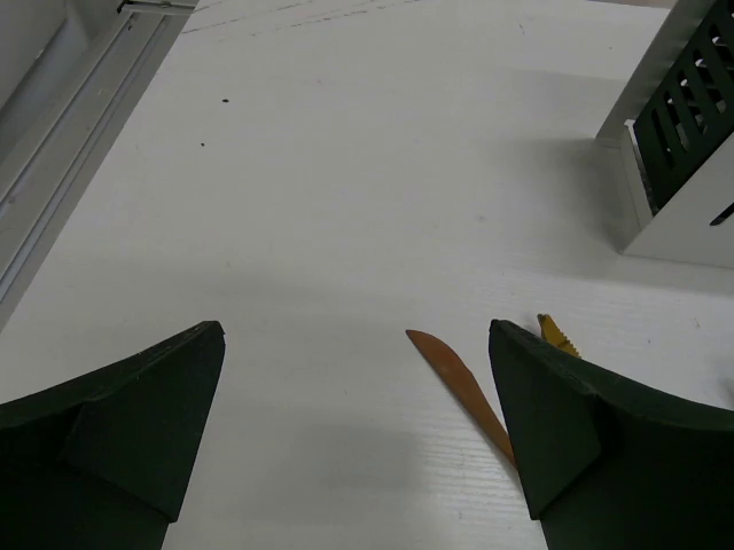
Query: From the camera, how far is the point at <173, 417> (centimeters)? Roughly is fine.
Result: 11 centimeters.
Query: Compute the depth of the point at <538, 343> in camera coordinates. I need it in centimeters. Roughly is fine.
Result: 12 centimeters.
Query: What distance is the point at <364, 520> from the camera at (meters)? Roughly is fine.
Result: 0.19 meters.
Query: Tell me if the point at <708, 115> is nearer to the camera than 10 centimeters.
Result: No.
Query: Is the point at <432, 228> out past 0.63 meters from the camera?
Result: No.
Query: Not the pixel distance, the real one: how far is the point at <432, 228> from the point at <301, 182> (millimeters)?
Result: 90 millimeters.
